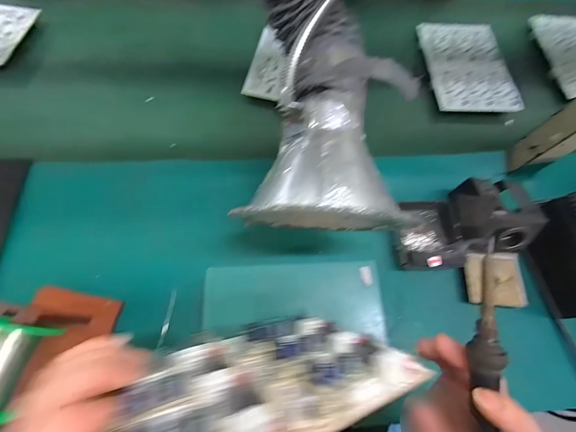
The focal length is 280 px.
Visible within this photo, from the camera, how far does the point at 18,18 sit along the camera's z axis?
1.593 feet

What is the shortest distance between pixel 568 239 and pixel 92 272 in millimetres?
623

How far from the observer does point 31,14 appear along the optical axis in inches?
19.34

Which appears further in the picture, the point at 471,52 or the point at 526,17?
the point at 526,17

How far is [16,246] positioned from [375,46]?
2.725ft

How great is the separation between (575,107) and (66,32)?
2.564ft

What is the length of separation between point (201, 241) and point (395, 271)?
0.294 m

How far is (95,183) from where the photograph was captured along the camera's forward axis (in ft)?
1.410

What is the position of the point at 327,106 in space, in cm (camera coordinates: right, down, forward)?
(3.6, -10.1, 25.6)

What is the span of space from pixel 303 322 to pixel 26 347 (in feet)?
0.842

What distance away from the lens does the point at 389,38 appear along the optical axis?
2.279ft

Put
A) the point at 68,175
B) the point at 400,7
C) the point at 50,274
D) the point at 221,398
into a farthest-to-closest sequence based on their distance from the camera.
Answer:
the point at 400,7, the point at 68,175, the point at 50,274, the point at 221,398

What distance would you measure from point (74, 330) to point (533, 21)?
0.947 meters

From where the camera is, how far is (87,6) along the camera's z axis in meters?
0.512

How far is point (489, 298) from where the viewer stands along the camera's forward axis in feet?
0.608

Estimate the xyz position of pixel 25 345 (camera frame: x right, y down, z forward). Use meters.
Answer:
(-0.241, 0.119, 0.257)

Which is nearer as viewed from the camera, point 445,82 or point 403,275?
point 403,275

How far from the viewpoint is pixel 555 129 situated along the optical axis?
0.360m

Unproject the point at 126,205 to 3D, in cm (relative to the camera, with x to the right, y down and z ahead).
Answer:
(-25.4, -1.6, 43.9)

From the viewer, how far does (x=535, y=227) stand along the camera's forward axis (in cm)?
33.6

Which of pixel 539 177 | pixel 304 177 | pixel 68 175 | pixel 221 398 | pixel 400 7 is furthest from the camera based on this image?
pixel 400 7

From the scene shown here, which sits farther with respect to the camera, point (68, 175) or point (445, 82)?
point (445, 82)

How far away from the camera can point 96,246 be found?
0.410 meters
